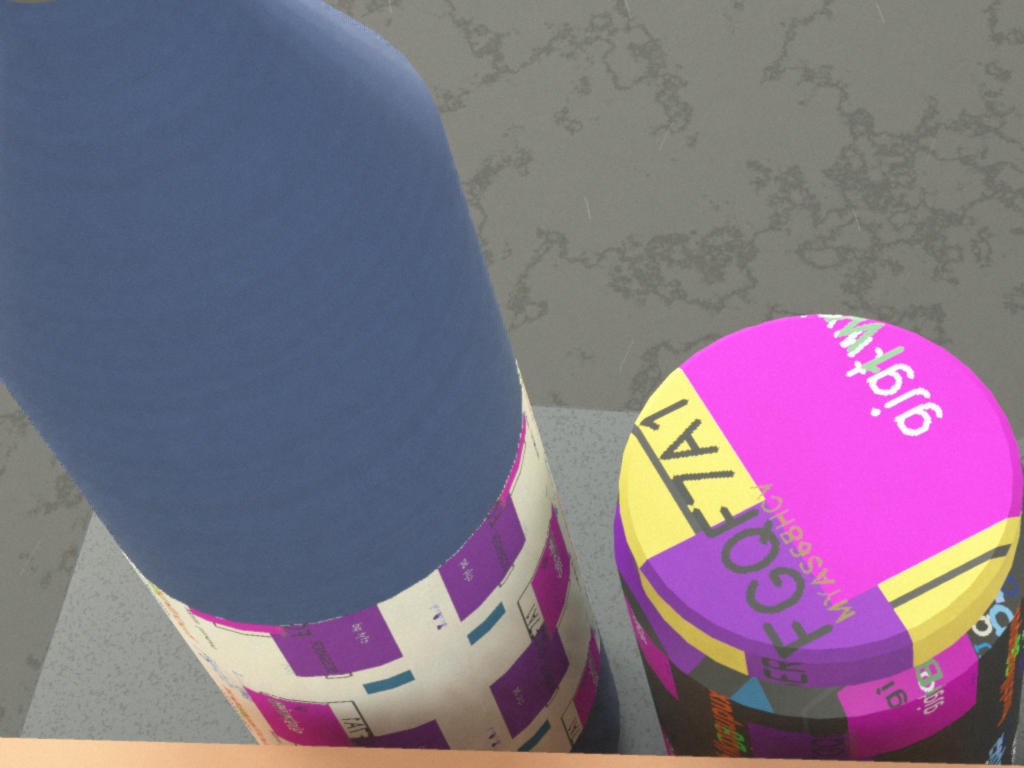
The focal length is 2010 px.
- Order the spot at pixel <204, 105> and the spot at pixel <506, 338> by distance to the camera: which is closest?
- the spot at pixel <204, 105>
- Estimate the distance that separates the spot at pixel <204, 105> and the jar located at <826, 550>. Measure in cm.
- about 15.8 cm
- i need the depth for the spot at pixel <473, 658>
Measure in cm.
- about 41.4 cm
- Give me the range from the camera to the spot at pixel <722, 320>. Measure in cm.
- about 136.5 cm
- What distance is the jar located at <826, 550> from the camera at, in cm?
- about 38.7 cm
